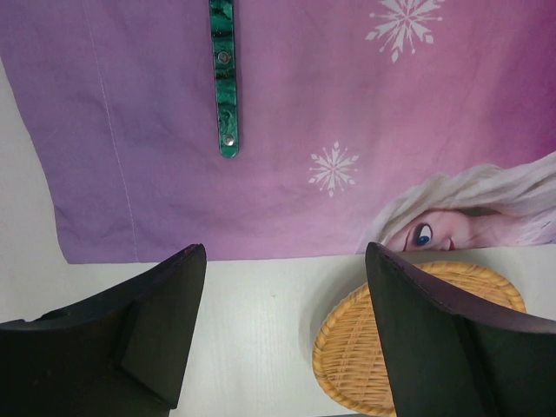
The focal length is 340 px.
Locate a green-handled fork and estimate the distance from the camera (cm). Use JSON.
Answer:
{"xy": [224, 78], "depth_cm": 18.7}

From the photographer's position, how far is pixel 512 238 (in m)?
0.252

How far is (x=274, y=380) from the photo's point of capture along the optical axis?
318 millimetres

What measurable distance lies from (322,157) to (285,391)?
23.8cm

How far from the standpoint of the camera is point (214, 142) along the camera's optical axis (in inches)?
8.21

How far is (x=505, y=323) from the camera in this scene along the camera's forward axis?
6.4 cm

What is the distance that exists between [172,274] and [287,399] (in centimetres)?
28.3

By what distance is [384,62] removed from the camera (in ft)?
0.629

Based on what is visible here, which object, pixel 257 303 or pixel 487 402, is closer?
pixel 487 402

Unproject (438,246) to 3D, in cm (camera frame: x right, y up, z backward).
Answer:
(11.6, -2.8, -25.1)

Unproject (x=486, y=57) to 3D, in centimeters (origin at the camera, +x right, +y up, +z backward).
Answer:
(11.7, 8.7, -19.3)

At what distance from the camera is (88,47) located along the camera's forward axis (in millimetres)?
180

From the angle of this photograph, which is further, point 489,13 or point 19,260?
point 19,260

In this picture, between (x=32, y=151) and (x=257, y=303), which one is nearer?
(x=32, y=151)

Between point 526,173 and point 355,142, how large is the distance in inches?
4.88

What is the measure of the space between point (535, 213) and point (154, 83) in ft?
0.897

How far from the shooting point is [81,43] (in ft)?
0.586

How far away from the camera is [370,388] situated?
31.0 centimetres
